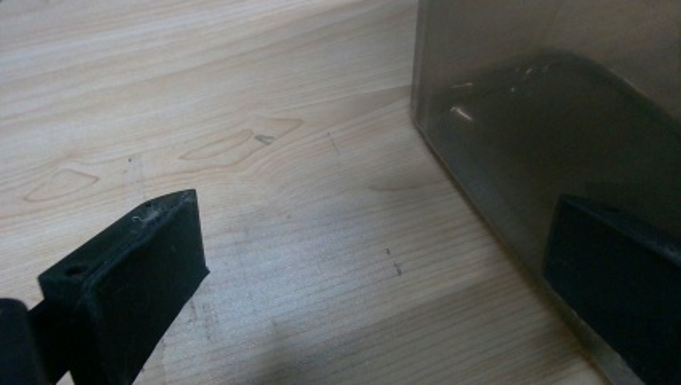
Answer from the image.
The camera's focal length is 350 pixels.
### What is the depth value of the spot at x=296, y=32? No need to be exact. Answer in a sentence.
The camera sees the spot at x=296, y=32 at a depth of 22cm.

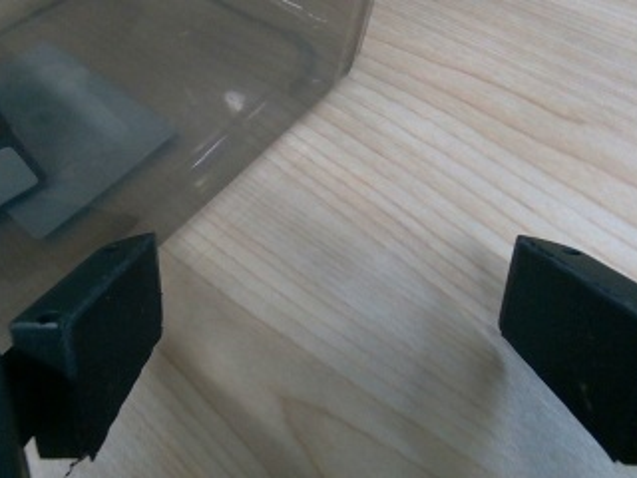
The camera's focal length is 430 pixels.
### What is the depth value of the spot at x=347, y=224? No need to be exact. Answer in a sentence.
The camera sees the spot at x=347, y=224 at a depth of 12cm.

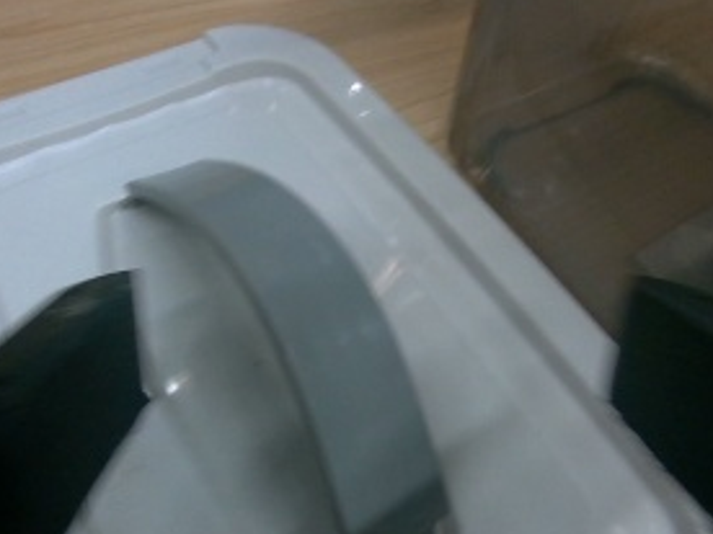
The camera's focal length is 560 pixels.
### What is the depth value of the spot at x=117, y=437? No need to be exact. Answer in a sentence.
The camera sees the spot at x=117, y=437 at a depth of 8cm.

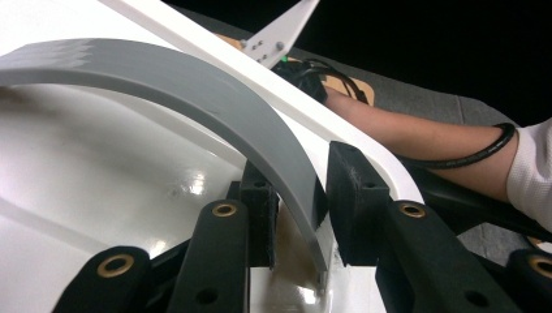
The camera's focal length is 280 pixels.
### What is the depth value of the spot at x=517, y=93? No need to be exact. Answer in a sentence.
The camera sees the spot at x=517, y=93 at a depth of 142cm.

